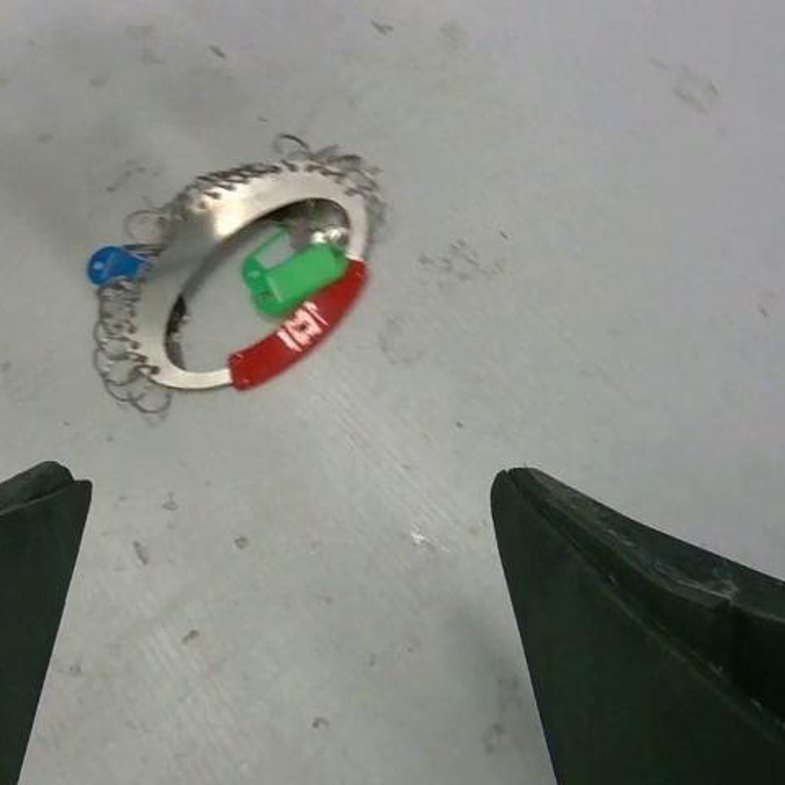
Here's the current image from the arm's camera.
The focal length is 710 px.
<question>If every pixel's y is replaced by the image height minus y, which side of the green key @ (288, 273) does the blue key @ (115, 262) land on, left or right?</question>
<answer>left</answer>
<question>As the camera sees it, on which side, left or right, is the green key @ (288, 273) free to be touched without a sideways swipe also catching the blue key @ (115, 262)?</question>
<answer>right</answer>
